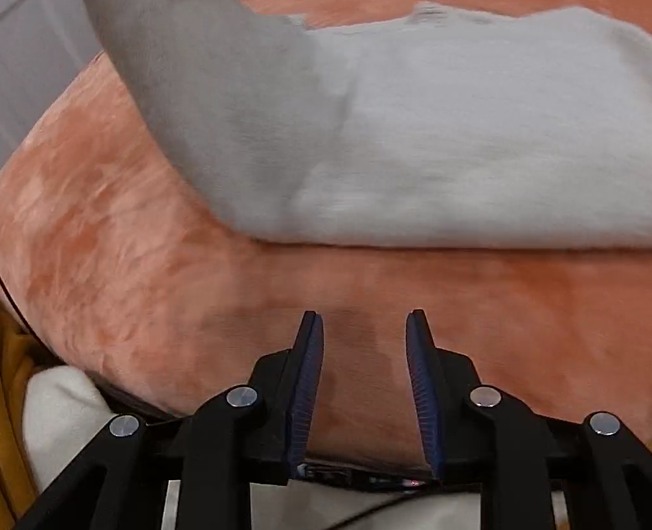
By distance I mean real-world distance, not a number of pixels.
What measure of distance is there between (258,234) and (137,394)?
5.22 inches

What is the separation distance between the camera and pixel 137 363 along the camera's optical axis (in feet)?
0.746

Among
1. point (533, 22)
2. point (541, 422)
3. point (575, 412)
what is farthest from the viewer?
point (533, 22)

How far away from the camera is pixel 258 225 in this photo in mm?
225

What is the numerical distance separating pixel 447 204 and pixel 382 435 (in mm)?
117

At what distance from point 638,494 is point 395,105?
0.769 feet

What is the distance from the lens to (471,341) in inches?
7.00

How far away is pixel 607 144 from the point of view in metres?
0.176

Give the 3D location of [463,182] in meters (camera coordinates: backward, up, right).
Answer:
(-0.193, 0.042, 0.071)

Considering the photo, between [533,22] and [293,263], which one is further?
[533,22]

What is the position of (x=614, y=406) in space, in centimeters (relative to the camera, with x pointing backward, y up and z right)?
(-13.8, -7.0, 12.8)

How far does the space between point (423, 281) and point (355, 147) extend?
0.086 meters

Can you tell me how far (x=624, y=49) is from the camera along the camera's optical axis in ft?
0.658

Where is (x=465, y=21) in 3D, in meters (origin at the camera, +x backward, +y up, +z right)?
(-0.298, 0.222, 0.125)

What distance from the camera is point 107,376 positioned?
239 millimetres

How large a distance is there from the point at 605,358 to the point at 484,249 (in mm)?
87

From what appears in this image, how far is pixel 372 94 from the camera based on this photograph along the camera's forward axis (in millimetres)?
243

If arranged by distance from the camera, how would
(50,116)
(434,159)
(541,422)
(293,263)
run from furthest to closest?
(50,116) > (293,263) > (434,159) > (541,422)

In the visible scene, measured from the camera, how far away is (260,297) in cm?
22.4

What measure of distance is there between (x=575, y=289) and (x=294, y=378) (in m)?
0.155

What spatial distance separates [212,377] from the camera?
20.8 centimetres

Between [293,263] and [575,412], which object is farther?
[293,263]

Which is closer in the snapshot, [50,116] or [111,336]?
[111,336]
